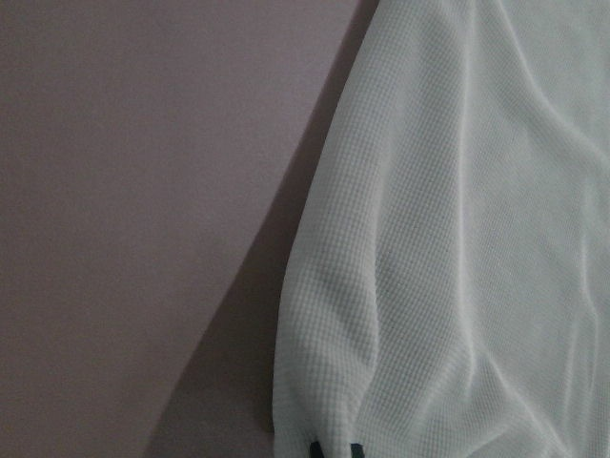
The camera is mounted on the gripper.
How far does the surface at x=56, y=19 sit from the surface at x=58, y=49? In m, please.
0.010
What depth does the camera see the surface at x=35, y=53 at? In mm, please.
138
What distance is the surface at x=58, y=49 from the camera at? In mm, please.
141
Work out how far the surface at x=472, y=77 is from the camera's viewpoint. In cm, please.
23.2
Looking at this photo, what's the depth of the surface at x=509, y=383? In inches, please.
9.5
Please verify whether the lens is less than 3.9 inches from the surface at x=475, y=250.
no
